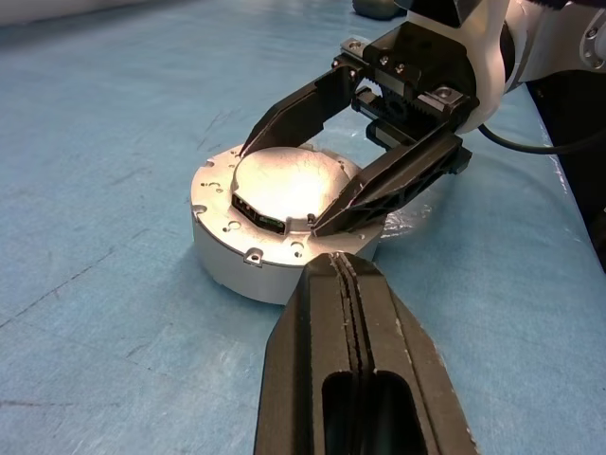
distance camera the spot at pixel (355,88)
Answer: I'd estimate 0.212 m.
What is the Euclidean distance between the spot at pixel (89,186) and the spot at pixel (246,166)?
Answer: Looks like 0.120 m.
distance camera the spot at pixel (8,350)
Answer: I'd say 0.148 m.
